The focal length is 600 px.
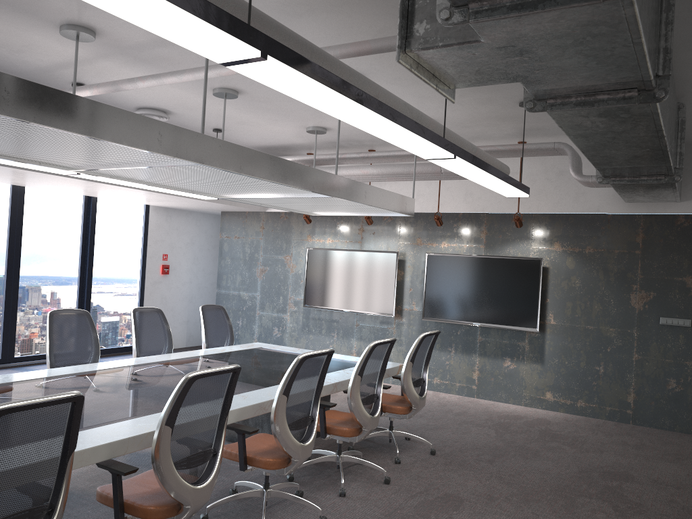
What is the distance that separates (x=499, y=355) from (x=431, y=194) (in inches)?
96.6

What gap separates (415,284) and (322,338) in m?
1.82

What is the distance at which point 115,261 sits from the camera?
32.3 feet

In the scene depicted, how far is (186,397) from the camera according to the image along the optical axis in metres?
3.00

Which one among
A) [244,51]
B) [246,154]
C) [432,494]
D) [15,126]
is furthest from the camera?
[432,494]

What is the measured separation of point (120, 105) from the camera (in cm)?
669

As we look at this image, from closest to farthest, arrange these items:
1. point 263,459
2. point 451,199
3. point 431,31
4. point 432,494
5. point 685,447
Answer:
point 431,31, point 263,459, point 432,494, point 685,447, point 451,199

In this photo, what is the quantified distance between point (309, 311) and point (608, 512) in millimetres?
5865

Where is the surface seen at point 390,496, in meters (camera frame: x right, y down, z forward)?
(0.34, 1.78, 4.49)

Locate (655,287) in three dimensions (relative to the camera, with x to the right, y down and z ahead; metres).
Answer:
(3.68, 0.33, 7.13)

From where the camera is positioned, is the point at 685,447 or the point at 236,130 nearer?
the point at 685,447

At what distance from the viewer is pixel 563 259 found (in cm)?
766

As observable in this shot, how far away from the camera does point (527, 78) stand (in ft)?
9.63

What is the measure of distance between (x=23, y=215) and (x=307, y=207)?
466 cm

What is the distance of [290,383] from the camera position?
12.2 ft

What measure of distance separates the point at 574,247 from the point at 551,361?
4.86 ft

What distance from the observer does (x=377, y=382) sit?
4.90 m

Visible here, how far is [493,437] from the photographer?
6.28 metres

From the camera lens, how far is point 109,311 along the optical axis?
979 cm

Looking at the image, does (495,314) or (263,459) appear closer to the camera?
(263,459)

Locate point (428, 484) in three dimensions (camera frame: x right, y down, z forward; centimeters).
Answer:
(65, 180, 478)

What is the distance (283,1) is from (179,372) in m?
2.99

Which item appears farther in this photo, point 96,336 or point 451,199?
point 451,199
